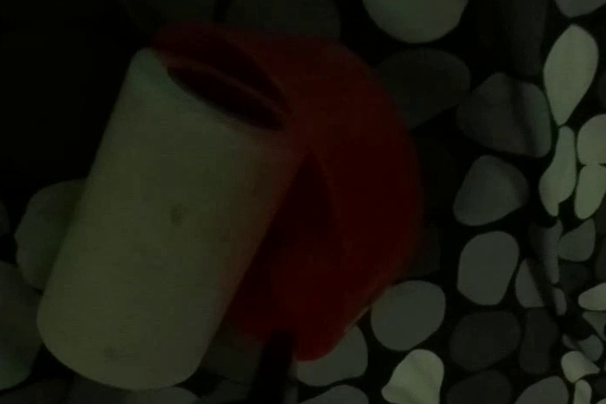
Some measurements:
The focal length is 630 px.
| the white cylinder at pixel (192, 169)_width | 0.055 meters |
